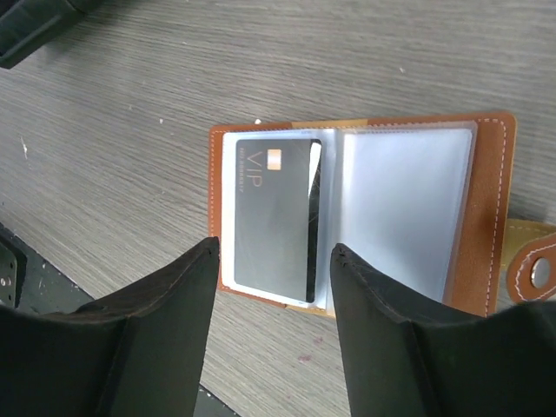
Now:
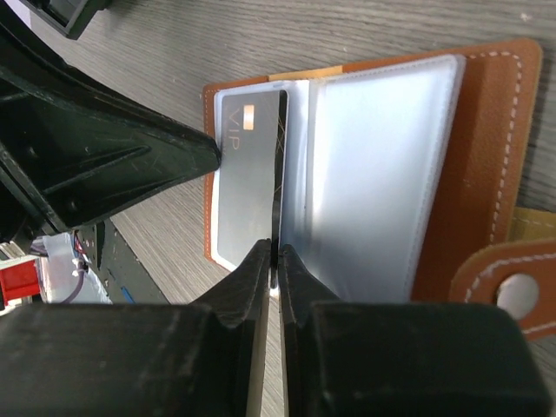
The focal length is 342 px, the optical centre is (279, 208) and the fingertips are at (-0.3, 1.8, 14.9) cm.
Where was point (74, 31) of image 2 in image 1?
[9, 61]
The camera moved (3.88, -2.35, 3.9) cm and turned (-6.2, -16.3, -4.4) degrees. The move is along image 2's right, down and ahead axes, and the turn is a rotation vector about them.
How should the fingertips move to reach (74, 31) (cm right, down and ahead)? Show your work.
Same point in image 1: (9, 61)
Lens distortion: small
Corrected for the turn = (9, 61) rotated by (6.2, 16.3, 4.4) degrees = (143, 27)
Parallax in x = 143 − 74 = 69 px
Pixels from centre = 143 − 279 = -136 px
Depth = (focal length × move right − pixels from centre × move ahead) / parallax = (342 × 3.88 − (-136) × 3.9) / 69 = (1326.96 − (-530.4)) / 69 = 1857.36 / 69 = 26.9 cm
Right of the camera ≈ -16.4 cm
Down from the camera ≈ -14.1 cm
From the fingertips = (right, down, depth) − fingertips = (-16.4, -14.1, 26.9) − (-0.3, 1.8, 14.9) = (-16.1, -15.9, 12.0) cm
If I closed now, would that point be between the fingertips? no
